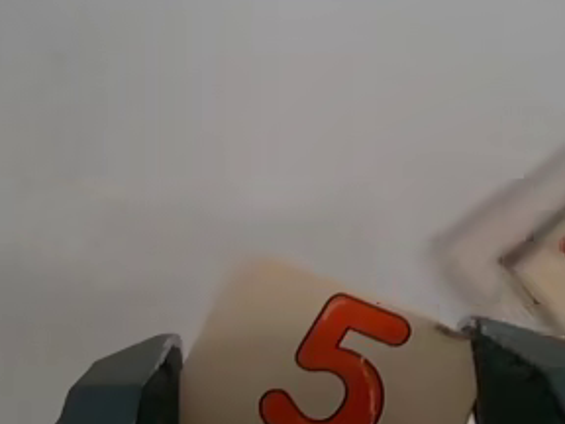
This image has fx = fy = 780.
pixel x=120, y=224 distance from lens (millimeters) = 148
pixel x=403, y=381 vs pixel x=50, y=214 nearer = pixel x=403, y=381
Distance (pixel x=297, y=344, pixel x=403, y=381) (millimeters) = 14
